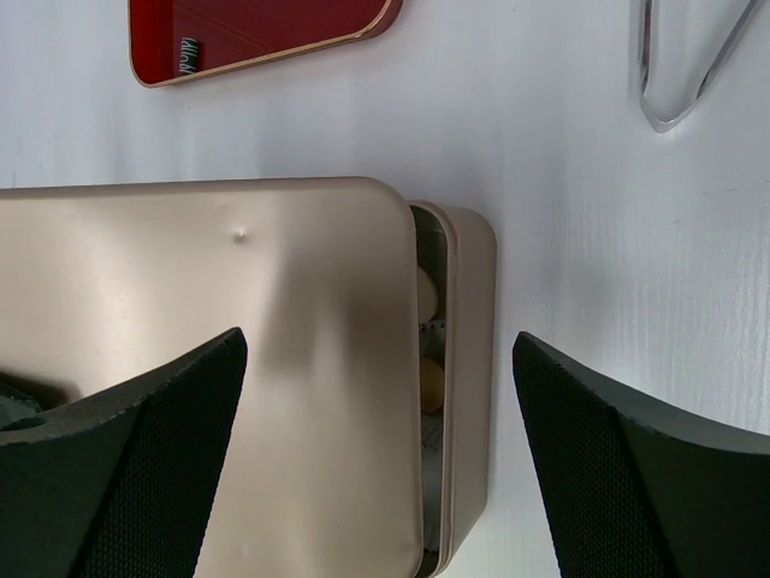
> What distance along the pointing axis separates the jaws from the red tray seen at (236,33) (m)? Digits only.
0.268
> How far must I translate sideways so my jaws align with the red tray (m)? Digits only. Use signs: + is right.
-0.105
